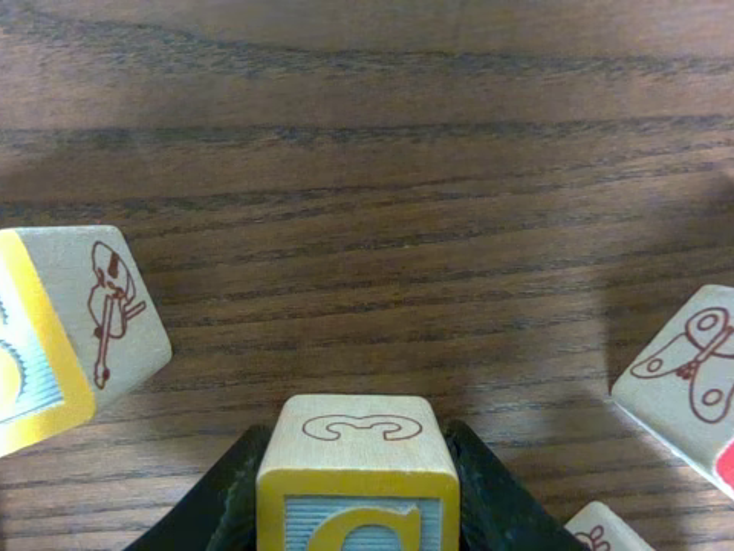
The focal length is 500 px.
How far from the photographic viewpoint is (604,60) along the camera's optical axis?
9.4cm

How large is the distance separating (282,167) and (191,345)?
0.040 meters

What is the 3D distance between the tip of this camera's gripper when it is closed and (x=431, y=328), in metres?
0.029

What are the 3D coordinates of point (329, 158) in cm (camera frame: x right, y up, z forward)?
(-0.7, 2.2, 9.5)

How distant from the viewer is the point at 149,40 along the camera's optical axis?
3.65 inches

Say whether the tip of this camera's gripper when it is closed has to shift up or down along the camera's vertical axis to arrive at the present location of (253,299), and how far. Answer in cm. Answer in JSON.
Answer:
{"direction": "up", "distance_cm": 2.9}

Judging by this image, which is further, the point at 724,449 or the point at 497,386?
the point at 497,386

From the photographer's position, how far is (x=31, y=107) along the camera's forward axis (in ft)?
0.308

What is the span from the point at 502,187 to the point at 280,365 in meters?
0.056

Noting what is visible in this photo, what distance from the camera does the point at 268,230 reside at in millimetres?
97

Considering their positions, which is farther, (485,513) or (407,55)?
(407,55)

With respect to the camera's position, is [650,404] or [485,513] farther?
[650,404]

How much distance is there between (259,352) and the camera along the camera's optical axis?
99 millimetres

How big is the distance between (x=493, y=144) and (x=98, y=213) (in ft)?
0.256

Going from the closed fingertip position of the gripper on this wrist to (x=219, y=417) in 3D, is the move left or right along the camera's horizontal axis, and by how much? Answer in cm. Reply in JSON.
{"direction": "left", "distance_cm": 2.6}

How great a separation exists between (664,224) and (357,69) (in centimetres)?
6.6

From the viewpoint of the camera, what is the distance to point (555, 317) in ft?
0.325

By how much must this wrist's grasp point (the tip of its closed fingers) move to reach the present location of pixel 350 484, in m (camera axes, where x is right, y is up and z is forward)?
(0.002, 0.003, -0.022)

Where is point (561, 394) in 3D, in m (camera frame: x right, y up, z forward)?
(0.039, -0.024, 0.101)

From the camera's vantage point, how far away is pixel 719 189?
0.097 metres

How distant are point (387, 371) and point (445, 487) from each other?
3.0 centimetres

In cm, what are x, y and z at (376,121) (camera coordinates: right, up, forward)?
(0.2, 2.9, 9.5)

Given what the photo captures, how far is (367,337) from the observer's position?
0.099 m

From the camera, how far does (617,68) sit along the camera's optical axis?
9.4 centimetres
